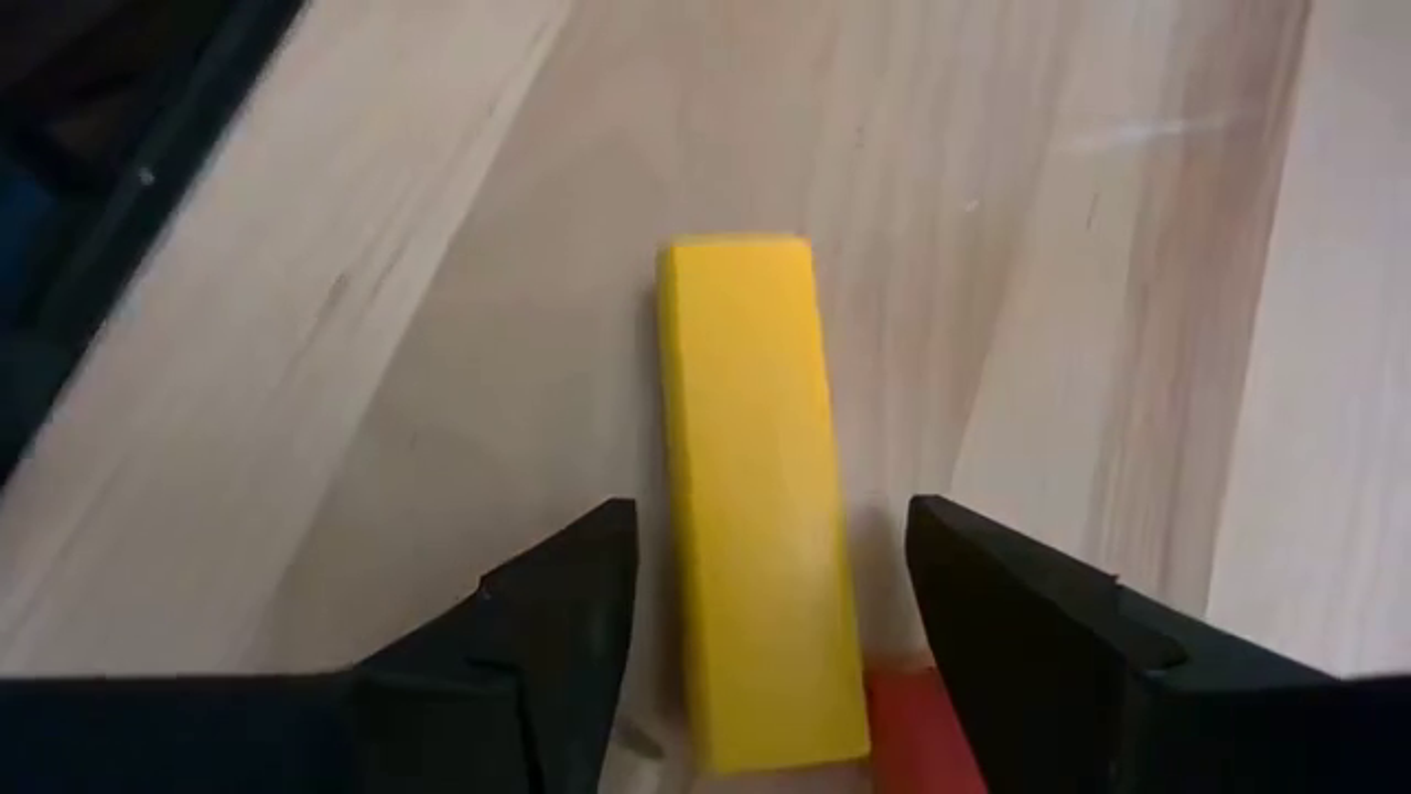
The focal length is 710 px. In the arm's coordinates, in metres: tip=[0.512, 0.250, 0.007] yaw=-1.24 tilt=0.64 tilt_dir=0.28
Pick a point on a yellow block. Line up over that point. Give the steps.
Yellow block: at (757, 506)
Spot straight below the gripper: (776, 520)
Gap right in the picture ~ -0.004 m
Gap up in the picture ~ 0.000 m
Picture right, in the arm's axes = (cos(yaw), sin(yaw)) = (cos(-1.24), sin(-1.24)) = (0.325, -0.946)
Picture up, in the arm's axes = (-sin(yaw), cos(yaw)) = (0.946, 0.325)
Move = gap right * picture right + gap up * picture up = -0.004 * (0.325, -0.946) + 0.000 * (0.946, 0.325) = (-0.001, 0.004) m
Target = tip + move = (0.512, 0.250) + (-0.001, 0.004) = (0.511, 0.254) m
Length of the move = sqrt((-0.001)**2 + 0.004**2) = 0.004 m
Already lined up (within 0.02 m)? 0.004 < 0.02, so yes
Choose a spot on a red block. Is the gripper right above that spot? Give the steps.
Red block: at (922, 728)
Spot straight below the gripper: (776, 520)
Gap right in the picture ~ 0.020 m
Gap up in the picture ~ -0.030 m
Picture right, in the arm's axes = (cos(yaw), sin(yaw)) = (cos(-1.24), sin(-1.24)) = (0.325, -0.946)
Picture up, in the arm's axes = (-sin(yaw), cos(yaw)) = (0.946, 0.325)
Move = gap right * picture right + gap up * picture up = 0.020 * (0.325, -0.946) + (-0.030) * (0.946, 0.325) = (-0.022, -0.029) m
Target = tip + move = (0.512, 0.250) + (-0.022, -0.029) = (0.490, 0.221) m
Length of the move = sqrt((-0.022)**2 + (-0.029)**2) = 0.036 m
Lined up (within 0.02 m)? 0.036 >= 0.02, so no
